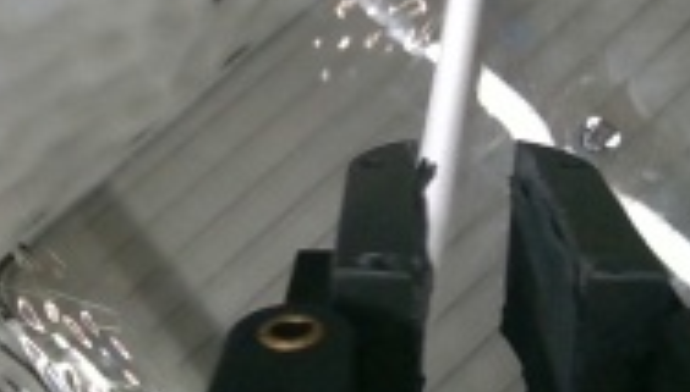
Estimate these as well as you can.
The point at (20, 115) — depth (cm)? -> About 16 cm
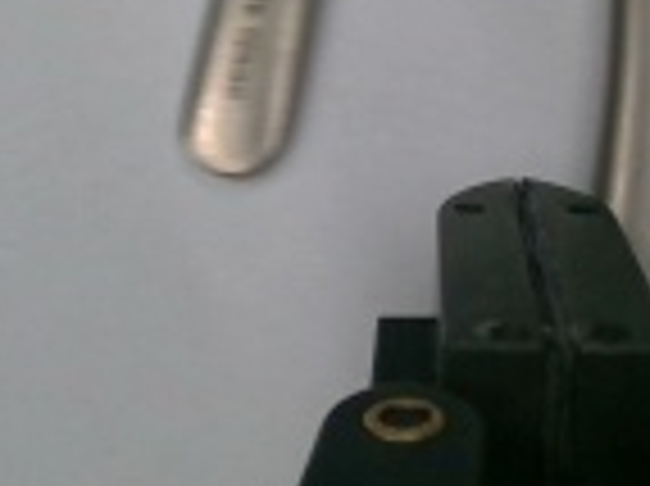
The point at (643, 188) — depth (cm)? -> About 11 cm
